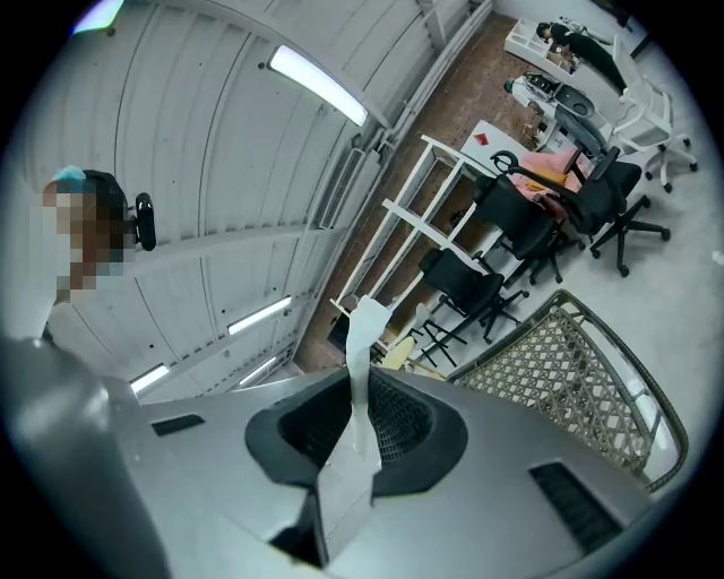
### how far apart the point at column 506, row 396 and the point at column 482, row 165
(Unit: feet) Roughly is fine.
7ft

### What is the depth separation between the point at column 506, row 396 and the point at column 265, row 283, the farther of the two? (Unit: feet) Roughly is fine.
8ft

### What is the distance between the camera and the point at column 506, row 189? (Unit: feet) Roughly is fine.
4ft

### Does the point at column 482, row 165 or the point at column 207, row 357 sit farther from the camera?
the point at column 207, row 357

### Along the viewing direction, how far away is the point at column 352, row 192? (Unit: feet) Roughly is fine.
8ft

